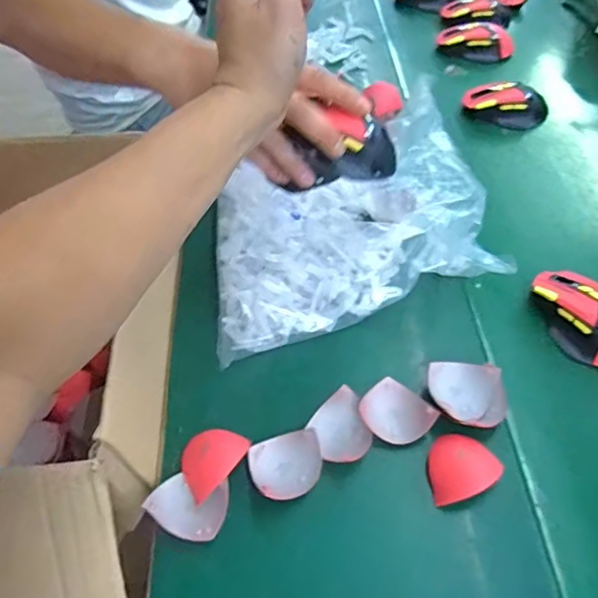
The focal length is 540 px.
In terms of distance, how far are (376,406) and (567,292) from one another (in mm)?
224

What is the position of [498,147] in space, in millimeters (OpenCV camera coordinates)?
(270, -205, 726)

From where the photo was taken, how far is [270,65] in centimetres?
35.7

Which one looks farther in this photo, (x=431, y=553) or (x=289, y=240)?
(x=289, y=240)

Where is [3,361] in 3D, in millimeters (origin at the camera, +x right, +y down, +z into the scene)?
(-146, 31, 266)

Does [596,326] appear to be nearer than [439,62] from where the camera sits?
Yes

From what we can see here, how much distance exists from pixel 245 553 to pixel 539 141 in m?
0.637

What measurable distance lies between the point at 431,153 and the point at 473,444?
0.304 meters

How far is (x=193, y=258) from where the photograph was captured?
58.5 centimetres

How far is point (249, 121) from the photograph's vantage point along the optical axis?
0.366 m

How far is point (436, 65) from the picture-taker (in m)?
0.842

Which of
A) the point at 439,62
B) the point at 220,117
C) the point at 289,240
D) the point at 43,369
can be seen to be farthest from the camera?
the point at 439,62

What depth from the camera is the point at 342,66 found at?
827 millimetres

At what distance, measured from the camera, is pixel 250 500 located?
42.4 centimetres

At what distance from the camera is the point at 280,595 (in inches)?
15.51

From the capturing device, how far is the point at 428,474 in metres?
0.433

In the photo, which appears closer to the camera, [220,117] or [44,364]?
[44,364]

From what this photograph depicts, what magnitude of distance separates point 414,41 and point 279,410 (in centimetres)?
69.1

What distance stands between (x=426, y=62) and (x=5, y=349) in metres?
0.784

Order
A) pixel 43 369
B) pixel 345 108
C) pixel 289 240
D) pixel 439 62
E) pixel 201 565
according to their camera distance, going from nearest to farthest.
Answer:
pixel 43 369, pixel 201 565, pixel 345 108, pixel 289 240, pixel 439 62

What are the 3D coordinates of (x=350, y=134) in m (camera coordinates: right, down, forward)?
(0.045, -0.145, 0.471)

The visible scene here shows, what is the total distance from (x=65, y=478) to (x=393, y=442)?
25.1 cm

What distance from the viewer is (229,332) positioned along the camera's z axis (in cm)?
51.3
